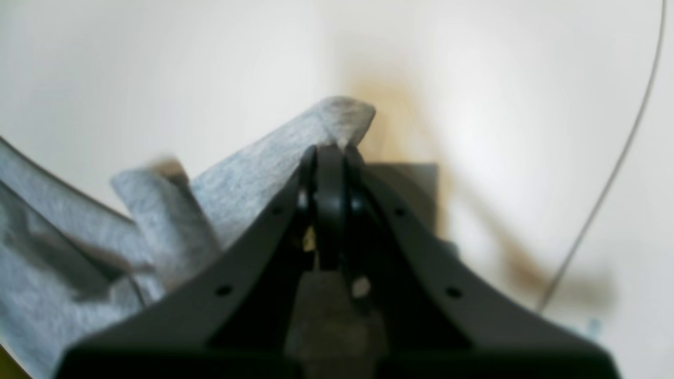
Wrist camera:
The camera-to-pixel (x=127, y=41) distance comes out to 13 centimeters.
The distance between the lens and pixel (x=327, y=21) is 11 centimeters.
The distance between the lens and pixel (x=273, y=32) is 11 centimeters.
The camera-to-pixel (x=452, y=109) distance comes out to 10 centimeters.
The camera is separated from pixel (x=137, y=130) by 14 centimeters.
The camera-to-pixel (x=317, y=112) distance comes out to 11 centimeters.
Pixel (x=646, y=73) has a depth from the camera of 9 centimeters.
